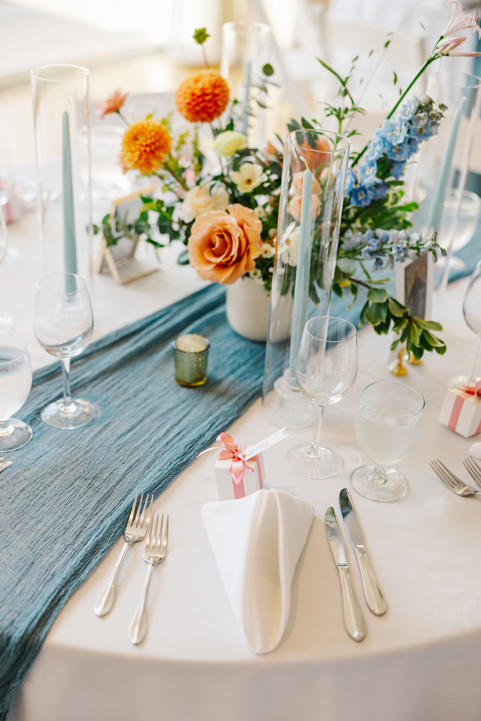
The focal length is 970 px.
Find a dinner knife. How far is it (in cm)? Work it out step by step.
Location: (345, 581)
Edges: (330, 506), (358, 640)
Apparent span = √((358 − 330)² + (640 − 506)²) = 137 px
Physical span ≈ 15.1 cm
Depth = focal length × physical span ÷ apparent span = 970 × 15.1 ÷ 137 = 106.9 cm
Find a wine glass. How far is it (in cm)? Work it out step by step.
Location: (323, 386)
Edges: (312, 477), (332, 319)
Apparent span = √((332 − 312)² + (477 − 319)²) = 159 px
Physical span ≈ 19.6 cm
Depth = focal length × physical span ÷ apparent span = 970 × 19.6 ÷ 159 = 119.6 cm
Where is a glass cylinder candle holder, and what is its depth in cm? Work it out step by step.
Location: (301, 262)
Edges: (279, 426), (321, 132)
Apparent span = √((321 − 279)² + (426 − 132)²) = 297 px
Physical span ≈ 38.9 cm
Depth = focal length × physical span ÷ apparent span = 970 × 38.9 ÷ 297 = 127.0 cm
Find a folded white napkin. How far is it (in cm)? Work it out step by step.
Location: (258, 558)
Edges: (257, 491), (261, 652)
Apparent span = √((261 − 257)² + (652 − 491)²) = 161 px
Physical span ≈ 17.8 cm
Depth = focal length × physical span ÷ apparent span = 970 × 17.8 ÷ 161 = 107.2 cm
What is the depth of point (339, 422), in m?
1.37
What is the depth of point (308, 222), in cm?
122.9
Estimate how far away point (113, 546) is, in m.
1.12
